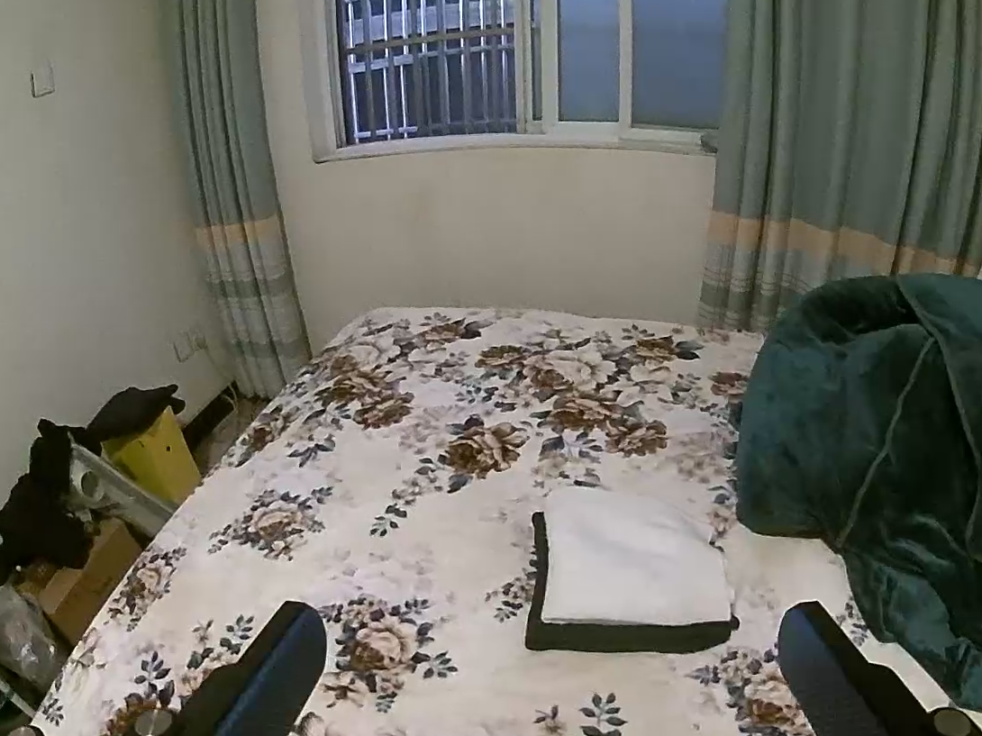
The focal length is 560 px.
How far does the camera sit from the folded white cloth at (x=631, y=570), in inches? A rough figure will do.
Estimated at 32 in.

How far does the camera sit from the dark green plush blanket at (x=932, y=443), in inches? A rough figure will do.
Estimated at 33 in.

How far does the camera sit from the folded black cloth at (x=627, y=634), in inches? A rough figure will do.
Estimated at 30 in.

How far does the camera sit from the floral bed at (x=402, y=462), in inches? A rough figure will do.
Estimated at 44 in.

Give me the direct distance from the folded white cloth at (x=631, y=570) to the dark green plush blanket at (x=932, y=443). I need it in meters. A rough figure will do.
Estimated: 0.61 m.

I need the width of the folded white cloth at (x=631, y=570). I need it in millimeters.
Approximately 286 mm.

